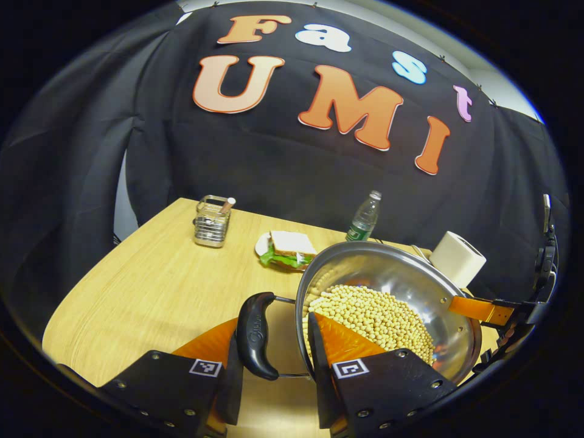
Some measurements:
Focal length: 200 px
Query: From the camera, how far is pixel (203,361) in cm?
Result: 6.1cm.
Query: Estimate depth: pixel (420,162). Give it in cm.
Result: 61.1cm.
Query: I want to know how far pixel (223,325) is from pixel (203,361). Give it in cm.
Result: 5.4cm.
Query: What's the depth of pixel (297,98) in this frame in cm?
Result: 54.2cm.
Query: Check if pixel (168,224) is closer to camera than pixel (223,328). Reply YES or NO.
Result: NO.
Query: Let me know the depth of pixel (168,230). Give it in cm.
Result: 42.6cm.
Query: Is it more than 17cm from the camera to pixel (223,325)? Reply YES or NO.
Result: NO.
